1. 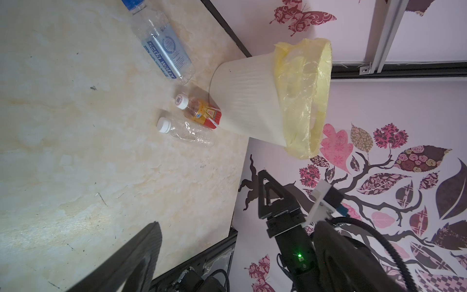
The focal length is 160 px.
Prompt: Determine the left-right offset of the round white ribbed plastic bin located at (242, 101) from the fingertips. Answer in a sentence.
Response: The arm's lateral step to align the jaws with the round white ribbed plastic bin located at (242, 101) is 0.9 inches to the right.

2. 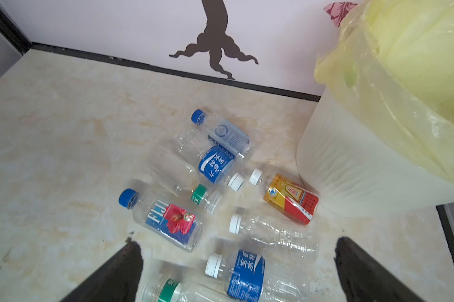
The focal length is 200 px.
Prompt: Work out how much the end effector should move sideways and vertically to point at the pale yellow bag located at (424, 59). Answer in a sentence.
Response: The alignment correction needed for the pale yellow bag located at (424, 59) in the end effector's frame is 12.8 inches to the right and 1.6 inches up.

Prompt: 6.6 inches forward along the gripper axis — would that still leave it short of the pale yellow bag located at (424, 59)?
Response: yes

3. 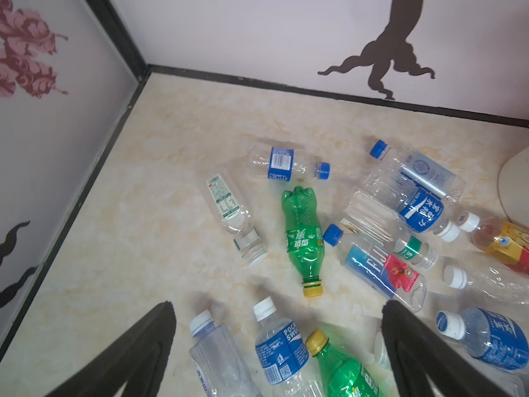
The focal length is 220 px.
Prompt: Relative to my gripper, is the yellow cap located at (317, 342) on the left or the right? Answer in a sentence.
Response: The side of the gripper that the yellow cap located at (317, 342) is on is the right.

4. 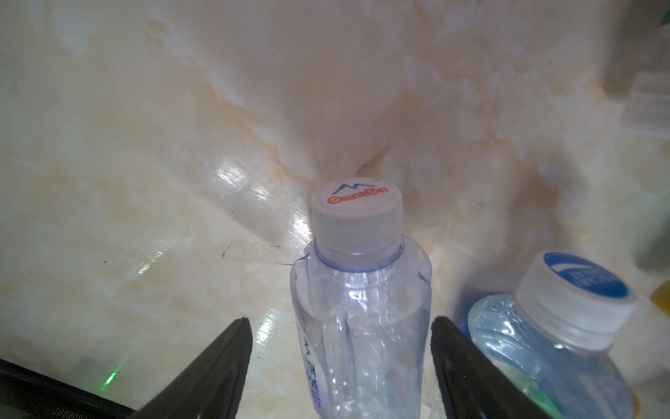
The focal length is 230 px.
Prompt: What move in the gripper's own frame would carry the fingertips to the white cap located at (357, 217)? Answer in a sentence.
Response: The move that takes the tool tip to the white cap located at (357, 217), in its own frame, is 0.3 inches to the right, 2.0 inches up and 0.1 inches forward.

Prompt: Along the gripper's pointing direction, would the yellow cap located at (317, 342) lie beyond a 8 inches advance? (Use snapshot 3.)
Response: no

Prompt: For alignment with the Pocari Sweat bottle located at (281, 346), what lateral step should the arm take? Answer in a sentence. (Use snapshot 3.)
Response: Lining my fingers up with the Pocari Sweat bottle located at (281, 346) takes a sideways move of 0.4 inches to the right.

